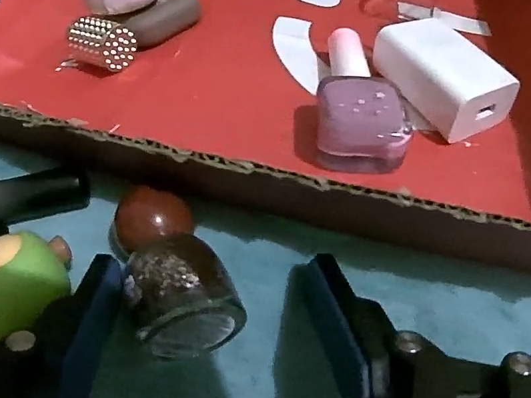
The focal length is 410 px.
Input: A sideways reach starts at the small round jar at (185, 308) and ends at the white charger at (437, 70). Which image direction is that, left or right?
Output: Right.
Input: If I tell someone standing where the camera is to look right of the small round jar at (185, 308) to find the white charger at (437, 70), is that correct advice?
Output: Yes.
